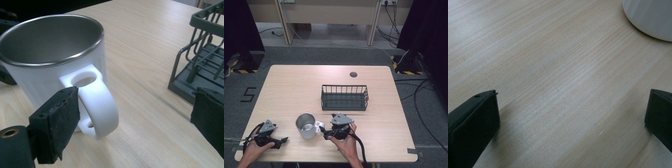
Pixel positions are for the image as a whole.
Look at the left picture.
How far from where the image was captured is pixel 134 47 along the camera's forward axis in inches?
11.67

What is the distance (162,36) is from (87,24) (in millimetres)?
225

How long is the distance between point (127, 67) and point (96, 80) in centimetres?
15.9

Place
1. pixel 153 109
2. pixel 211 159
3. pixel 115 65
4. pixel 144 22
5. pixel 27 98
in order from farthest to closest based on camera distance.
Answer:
pixel 144 22, pixel 115 65, pixel 27 98, pixel 153 109, pixel 211 159

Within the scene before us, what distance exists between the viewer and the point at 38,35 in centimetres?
14.5

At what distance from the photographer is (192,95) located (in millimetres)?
189

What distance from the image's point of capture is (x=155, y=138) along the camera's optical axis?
0.166 meters

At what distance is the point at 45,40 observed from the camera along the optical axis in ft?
0.478

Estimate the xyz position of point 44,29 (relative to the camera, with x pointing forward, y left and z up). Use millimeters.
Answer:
(149, 64, 52)

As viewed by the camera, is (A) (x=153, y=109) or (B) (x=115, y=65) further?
(B) (x=115, y=65)

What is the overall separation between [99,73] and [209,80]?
15.8 cm

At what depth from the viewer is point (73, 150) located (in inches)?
6.37

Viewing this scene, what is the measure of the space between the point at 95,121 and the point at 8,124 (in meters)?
0.146

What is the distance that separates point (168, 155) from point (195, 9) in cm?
44.7

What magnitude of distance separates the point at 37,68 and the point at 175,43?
278 mm

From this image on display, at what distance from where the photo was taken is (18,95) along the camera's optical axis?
22.0 centimetres

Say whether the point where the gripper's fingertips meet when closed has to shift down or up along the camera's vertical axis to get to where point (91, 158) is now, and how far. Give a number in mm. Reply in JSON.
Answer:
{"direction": "down", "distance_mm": 69}

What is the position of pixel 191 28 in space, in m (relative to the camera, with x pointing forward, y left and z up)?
(0.347, -0.188, 0.132)

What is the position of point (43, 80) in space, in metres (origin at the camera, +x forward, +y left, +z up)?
(0.112, 0.049, 0.002)

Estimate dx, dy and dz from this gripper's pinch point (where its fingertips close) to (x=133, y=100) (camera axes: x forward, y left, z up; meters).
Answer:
(0.093, -0.013, -0.016)

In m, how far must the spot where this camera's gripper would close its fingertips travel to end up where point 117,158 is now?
0.082

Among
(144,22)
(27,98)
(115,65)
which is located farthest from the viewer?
(144,22)

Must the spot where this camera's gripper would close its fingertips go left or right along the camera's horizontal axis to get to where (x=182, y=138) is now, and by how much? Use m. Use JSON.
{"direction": "right", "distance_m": 0.063}

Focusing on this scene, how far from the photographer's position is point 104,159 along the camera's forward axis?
15.4cm

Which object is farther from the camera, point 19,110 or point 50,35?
point 19,110

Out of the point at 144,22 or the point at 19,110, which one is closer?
the point at 19,110

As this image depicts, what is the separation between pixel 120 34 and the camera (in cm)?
33.4
